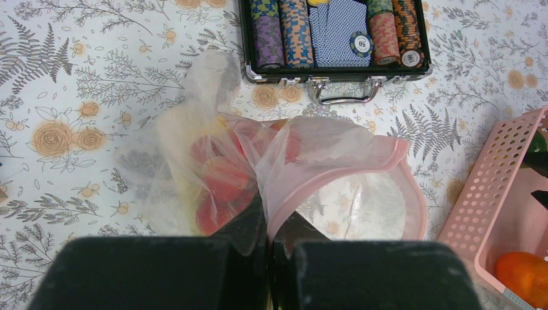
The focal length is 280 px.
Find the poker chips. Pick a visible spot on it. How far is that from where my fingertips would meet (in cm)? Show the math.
Where the fingertips would meet: pixel (271, 193), depth ~ 14.9 cm
Poker chips: pixel (298, 35), depth ~ 38.1 cm
Ahead = object depth - fingertip depth = 38.1 - 14.9 = 23.2 cm
Right of the fingertips ~ 3.4 cm
Down from the fingertips ~ -18.7 cm
Total distance = sqrt(ahead**2 + right**2 + down**2) = sqrt(23.2**2 + 3.4**2 + (-18.7)**2) = 30.0 cm
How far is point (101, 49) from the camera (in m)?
0.364
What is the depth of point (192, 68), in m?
0.382
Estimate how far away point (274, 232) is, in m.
0.088
